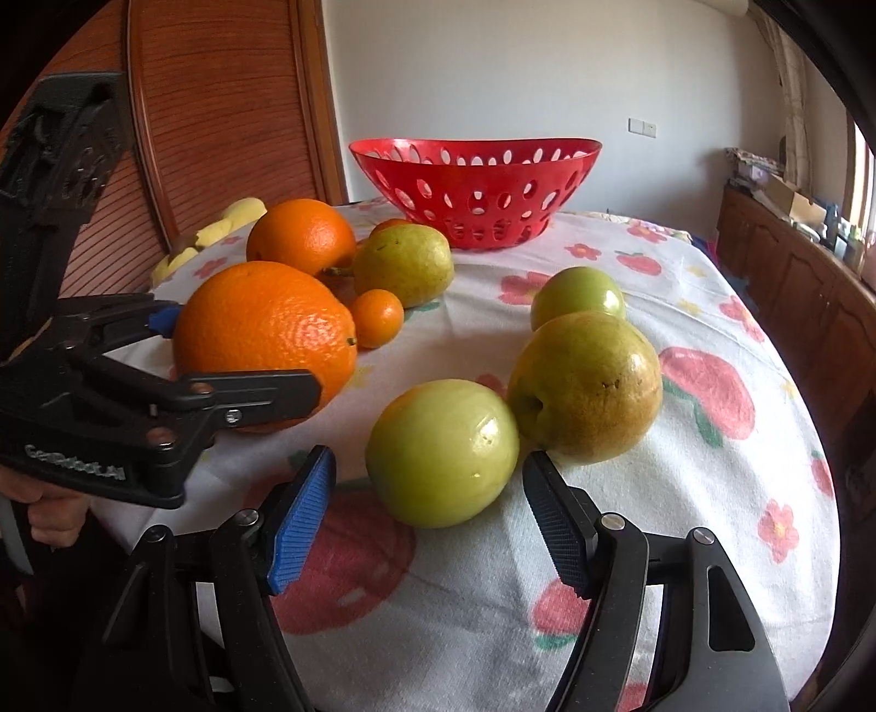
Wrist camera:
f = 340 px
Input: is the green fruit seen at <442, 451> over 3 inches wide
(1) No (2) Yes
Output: 1
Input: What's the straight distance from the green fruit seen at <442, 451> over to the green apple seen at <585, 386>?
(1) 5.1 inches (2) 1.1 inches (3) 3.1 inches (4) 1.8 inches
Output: 4
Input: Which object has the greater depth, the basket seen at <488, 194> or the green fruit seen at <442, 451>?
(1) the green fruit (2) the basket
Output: 2
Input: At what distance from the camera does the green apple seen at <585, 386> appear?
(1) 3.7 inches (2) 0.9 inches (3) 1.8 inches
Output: 1
